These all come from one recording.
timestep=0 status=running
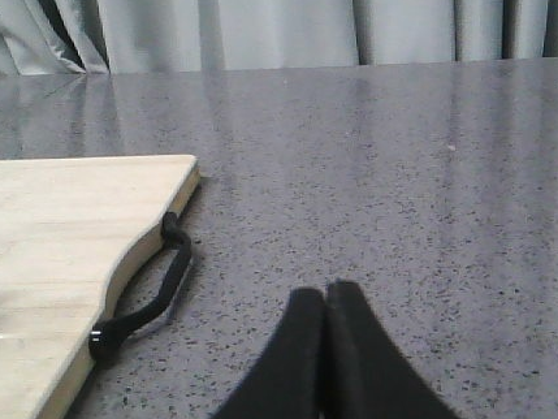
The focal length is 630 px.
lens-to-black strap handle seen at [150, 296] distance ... 32 cm
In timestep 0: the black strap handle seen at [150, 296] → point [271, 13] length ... 48 cm
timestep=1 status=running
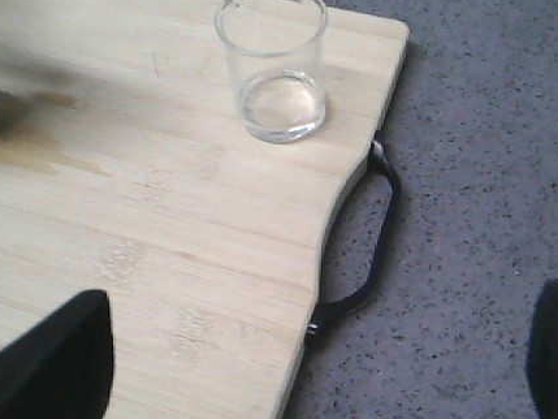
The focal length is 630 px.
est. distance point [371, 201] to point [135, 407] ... 14 cm
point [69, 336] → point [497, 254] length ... 23 cm
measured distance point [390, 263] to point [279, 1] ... 13 cm
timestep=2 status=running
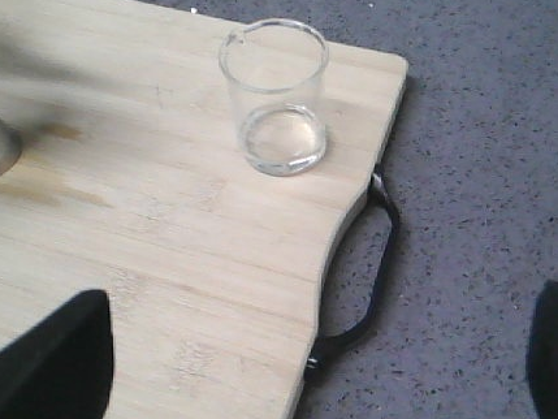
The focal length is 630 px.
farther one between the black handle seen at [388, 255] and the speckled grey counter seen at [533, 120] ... the speckled grey counter
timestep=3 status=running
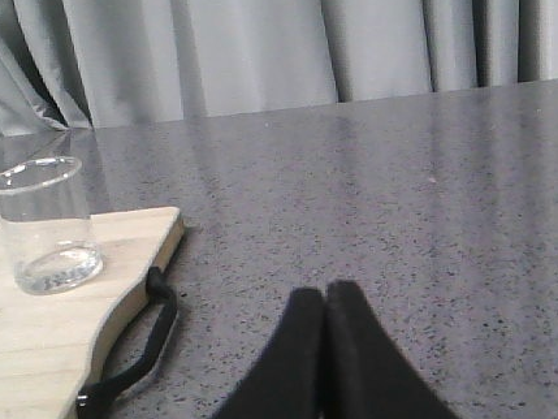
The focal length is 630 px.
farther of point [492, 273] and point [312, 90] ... point [312, 90]
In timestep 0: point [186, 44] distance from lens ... 75 cm
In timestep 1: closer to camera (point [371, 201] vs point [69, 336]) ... point [69, 336]
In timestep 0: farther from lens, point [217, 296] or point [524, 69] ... point [524, 69]
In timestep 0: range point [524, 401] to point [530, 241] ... 12 cm
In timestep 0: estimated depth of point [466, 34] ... 70 cm
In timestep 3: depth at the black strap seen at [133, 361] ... 32 cm
